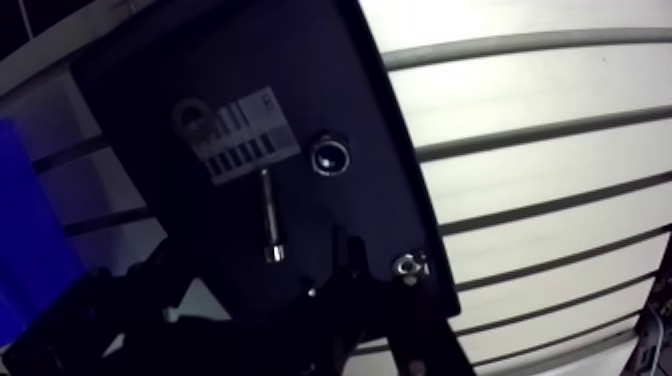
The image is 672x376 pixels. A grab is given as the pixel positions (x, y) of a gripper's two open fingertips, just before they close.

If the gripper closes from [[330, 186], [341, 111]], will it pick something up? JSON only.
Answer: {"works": true}

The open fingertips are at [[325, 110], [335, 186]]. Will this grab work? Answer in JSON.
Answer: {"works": true}

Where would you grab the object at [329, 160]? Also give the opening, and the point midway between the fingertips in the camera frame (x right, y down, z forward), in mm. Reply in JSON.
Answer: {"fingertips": [[287, 148], [372, 151]], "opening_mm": 40, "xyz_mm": [-1, -23, 180]}

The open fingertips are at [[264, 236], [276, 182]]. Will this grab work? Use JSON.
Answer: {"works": false, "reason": "too_narrow"}

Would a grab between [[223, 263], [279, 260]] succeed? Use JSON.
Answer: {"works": false, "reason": "slips"}

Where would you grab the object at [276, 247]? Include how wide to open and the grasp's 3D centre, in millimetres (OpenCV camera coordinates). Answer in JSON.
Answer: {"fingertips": [[239, 214], [302, 206]], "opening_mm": 34, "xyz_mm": [-32, 6, 196]}

